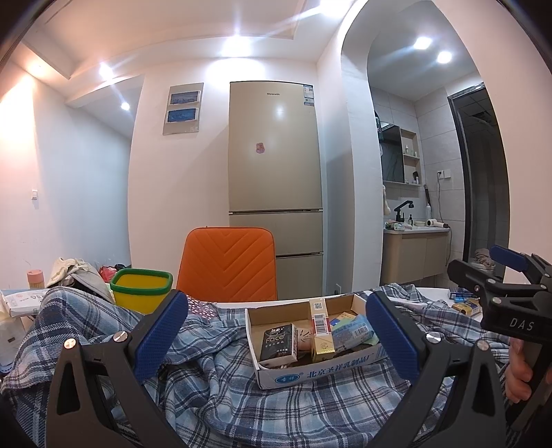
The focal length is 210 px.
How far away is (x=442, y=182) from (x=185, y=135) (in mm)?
2453

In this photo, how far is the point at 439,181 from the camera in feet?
5.452

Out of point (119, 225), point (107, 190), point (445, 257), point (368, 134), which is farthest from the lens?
point (119, 225)

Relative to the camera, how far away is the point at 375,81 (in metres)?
1.611

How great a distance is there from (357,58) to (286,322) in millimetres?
1855

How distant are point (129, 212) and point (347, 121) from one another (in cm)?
184.1

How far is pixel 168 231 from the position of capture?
1551 millimetres

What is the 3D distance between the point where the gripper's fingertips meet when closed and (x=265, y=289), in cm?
55.6

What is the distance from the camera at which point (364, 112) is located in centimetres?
125.6

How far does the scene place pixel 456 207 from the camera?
1.452 meters

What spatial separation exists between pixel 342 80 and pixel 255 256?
1413mm

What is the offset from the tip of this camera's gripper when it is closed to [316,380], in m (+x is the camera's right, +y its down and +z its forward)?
(0.054, 0.161, 0.090)

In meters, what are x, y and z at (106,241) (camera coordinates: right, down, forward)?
(-2.479, 0.160, 2.379)

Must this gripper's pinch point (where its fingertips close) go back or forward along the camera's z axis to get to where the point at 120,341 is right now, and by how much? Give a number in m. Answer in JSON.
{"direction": "back", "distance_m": 0.072}

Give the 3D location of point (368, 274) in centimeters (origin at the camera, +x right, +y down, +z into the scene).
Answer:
(64.9, 30.9, 134.6)

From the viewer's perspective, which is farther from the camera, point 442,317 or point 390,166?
point 390,166

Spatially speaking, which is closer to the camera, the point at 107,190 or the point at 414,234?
the point at 414,234

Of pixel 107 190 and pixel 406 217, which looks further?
pixel 107 190

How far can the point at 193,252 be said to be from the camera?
0.733 m

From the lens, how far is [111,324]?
0.147 meters

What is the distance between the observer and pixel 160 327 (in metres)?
0.079

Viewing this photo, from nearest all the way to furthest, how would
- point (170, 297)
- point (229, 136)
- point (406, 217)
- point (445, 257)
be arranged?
1. point (170, 297)
2. point (229, 136)
3. point (445, 257)
4. point (406, 217)

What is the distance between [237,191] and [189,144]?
0.803 meters

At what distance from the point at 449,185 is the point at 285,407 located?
226.1cm

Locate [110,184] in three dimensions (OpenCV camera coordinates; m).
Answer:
(-2.472, -0.679, 2.416)

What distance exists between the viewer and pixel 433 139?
5.386ft

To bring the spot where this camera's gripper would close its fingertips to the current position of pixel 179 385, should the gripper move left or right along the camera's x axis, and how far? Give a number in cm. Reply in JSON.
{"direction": "left", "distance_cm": 12.0}
